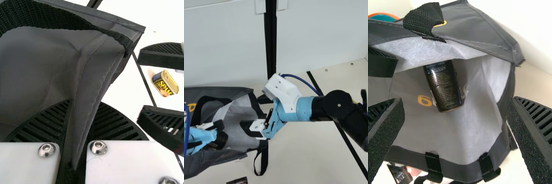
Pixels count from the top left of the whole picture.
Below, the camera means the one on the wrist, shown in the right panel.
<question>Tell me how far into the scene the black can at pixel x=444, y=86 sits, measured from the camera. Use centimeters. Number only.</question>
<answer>32.9</answer>
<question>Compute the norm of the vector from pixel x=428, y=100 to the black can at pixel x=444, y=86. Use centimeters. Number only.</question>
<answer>8.4</answer>
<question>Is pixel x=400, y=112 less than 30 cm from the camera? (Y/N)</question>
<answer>Y</answer>
